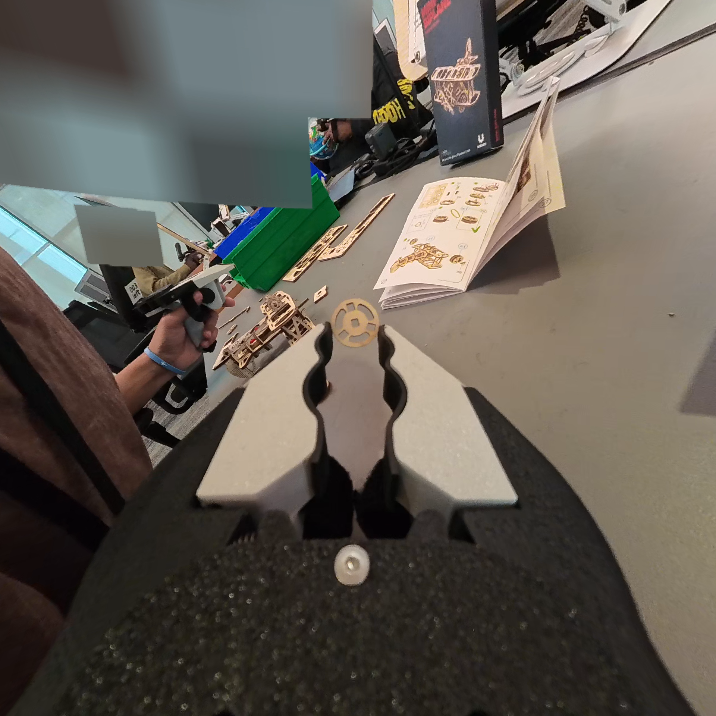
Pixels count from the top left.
Operator: distance from camera to the point at (28, 405) (inches)?
Robot: 8.3 inches
Operator: distance from camera to the point at (186, 310) (inches)?
Robot: 18.3 inches
Operator: distance from camera to the point at (548, 109) (inches)?
Robot: 8.2 inches
Operator: distance from camera to the point at (58, 598) (inches)?
Robot: 7.4 inches
